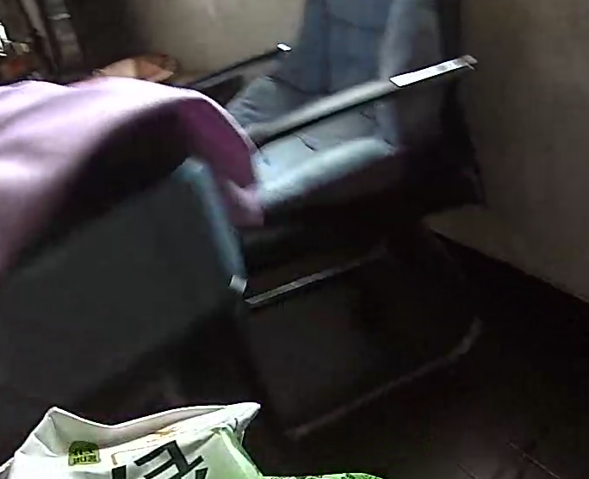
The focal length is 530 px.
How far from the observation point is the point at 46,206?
20.4 cm

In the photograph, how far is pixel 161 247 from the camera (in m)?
0.262

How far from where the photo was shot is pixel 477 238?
1.146 meters

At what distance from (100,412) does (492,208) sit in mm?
974

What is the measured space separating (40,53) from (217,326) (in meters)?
2.707

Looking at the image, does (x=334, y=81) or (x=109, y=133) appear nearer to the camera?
(x=109, y=133)

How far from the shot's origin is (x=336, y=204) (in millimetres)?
781

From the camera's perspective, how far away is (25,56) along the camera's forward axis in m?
2.743

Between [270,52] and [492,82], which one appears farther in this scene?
[270,52]

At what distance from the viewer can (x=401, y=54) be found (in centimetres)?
73.1

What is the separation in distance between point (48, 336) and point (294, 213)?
0.553 meters

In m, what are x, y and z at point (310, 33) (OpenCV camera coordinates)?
(0.040, -0.429, 1.037)

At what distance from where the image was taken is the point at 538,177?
0.943m

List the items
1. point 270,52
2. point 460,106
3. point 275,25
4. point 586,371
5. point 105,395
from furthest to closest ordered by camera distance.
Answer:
point 275,25 → point 270,52 → point 586,371 → point 460,106 → point 105,395

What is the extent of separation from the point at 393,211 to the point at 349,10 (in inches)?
15.45

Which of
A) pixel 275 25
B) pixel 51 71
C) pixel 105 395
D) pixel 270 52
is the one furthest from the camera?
pixel 51 71

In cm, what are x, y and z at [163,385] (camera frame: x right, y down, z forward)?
(-7.9, 8.7, 30.4)

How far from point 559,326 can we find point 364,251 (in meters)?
0.553

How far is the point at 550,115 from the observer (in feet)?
2.818

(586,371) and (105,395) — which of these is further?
(586,371)

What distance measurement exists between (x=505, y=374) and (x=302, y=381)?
431mm

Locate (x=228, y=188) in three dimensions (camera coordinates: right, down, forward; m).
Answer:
(-0.038, -0.030, 0.307)

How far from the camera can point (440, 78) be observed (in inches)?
28.61
